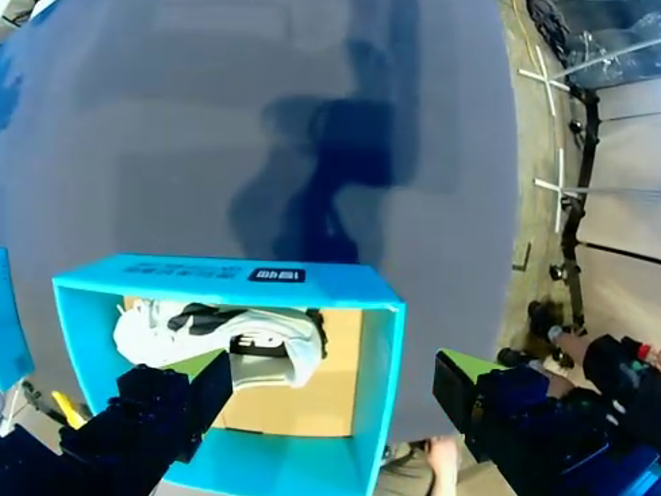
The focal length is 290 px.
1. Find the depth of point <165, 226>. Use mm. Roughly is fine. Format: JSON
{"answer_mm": 339}
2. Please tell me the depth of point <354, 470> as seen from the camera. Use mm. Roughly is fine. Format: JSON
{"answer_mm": 323}
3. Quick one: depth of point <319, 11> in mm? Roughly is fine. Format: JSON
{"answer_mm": 305}
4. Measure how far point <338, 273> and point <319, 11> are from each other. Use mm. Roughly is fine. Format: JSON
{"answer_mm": 367}
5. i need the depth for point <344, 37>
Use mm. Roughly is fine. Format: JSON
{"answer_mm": 315}
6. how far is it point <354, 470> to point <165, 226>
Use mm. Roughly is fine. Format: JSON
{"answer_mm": 437}
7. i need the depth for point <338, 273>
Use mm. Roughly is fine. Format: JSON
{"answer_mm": 307}
